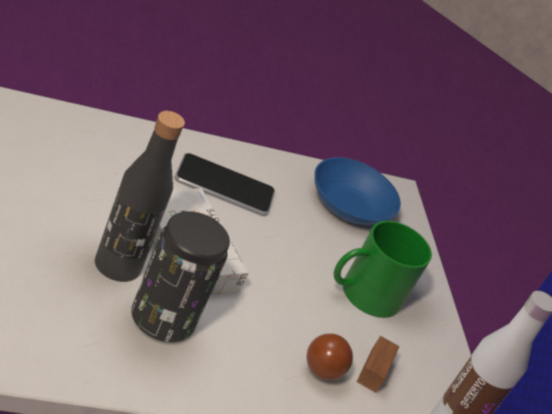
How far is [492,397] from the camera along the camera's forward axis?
1.204 meters

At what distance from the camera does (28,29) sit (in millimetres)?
2833

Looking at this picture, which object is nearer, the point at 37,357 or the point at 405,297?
the point at 37,357

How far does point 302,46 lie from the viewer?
3.309m

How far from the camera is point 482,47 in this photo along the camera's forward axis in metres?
3.776

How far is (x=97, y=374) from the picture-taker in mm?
1151

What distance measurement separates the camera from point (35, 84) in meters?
2.659

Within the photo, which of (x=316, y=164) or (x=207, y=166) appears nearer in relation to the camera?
(x=207, y=166)

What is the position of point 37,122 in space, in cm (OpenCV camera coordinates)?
(-33.1, -11.8, 144.5)

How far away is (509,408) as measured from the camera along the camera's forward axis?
6.256 feet

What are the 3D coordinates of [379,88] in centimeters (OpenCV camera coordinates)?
(32.7, -37.3, 328.2)

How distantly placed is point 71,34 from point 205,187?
1.574 meters

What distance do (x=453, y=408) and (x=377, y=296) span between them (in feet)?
0.641

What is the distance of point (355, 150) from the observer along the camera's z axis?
2963 millimetres

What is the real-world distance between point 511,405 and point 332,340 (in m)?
0.778

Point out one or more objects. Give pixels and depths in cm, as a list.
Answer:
- phone (225, 184): 147.7 cm
- jar (180, 276): 115.0 cm

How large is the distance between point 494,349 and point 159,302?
0.384m

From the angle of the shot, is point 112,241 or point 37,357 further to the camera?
point 112,241
